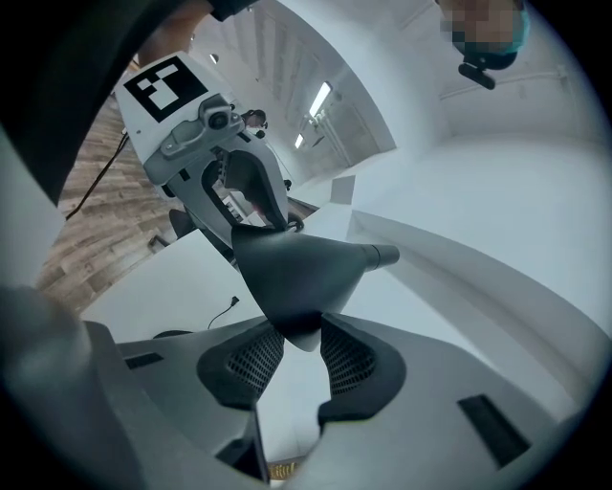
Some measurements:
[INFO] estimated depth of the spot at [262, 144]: 0.129 m
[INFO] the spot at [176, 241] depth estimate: 0.390 m
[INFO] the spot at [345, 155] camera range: 2.919 m
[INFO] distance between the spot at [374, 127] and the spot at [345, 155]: 2.193 m
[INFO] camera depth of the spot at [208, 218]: 0.111 m
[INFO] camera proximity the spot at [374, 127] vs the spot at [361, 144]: The spot at [374, 127]
